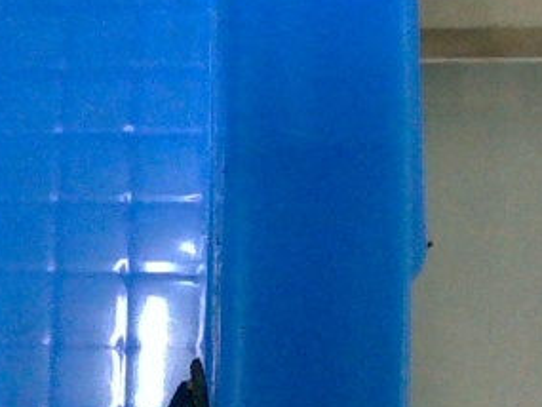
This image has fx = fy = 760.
Of the pair the point at 392,255 and the point at 143,71, the one farther out is the point at 143,71.
The point at 90,155 has a depth from the camera of 22.8cm.
Given the point at 293,50 and the point at 174,293, the farther one from the lens is the point at 174,293.
